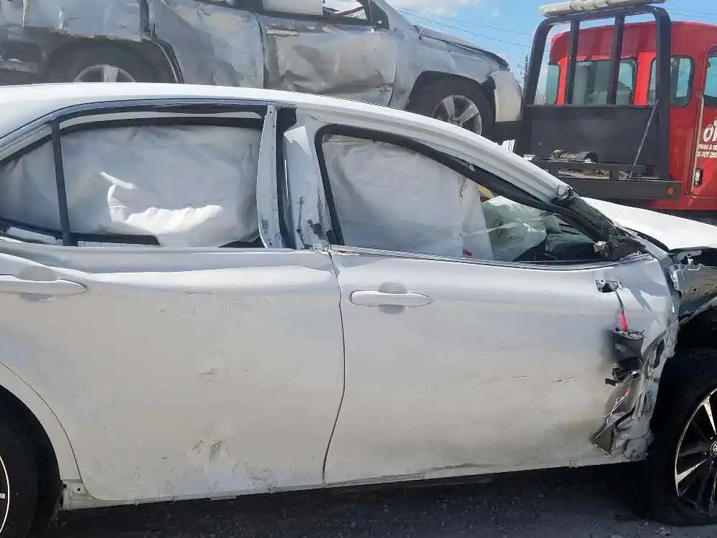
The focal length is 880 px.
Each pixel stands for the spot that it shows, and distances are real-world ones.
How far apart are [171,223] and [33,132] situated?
20.2 inches

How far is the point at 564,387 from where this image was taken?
3271 mm

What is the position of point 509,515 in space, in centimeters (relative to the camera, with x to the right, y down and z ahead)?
(65, 106, 372)

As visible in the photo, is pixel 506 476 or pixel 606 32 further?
pixel 606 32

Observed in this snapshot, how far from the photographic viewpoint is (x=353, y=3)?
7.68 meters

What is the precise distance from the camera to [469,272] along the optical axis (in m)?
3.16

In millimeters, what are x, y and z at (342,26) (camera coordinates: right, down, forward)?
(-135, -2047, 7549)

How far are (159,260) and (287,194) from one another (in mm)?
514

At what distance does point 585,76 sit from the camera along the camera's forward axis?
29.0 ft

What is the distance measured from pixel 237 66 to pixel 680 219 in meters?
4.02

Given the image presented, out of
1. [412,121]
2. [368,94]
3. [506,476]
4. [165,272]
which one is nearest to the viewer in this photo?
[165,272]

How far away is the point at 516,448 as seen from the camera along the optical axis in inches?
130

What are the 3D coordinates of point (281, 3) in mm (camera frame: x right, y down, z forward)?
(-635, -2194, 7409)

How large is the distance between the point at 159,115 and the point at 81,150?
0.94 feet

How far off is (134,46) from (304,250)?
14.8ft

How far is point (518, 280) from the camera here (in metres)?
3.22

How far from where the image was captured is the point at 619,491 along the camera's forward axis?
153 inches

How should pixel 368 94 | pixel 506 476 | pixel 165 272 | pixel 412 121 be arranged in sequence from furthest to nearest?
pixel 368 94 > pixel 506 476 > pixel 412 121 > pixel 165 272

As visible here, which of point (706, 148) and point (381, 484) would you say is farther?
point (706, 148)

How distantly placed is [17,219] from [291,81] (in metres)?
4.83

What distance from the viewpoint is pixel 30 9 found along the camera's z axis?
660 centimetres

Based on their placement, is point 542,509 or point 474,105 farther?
point 474,105

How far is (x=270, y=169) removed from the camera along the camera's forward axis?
10.1ft
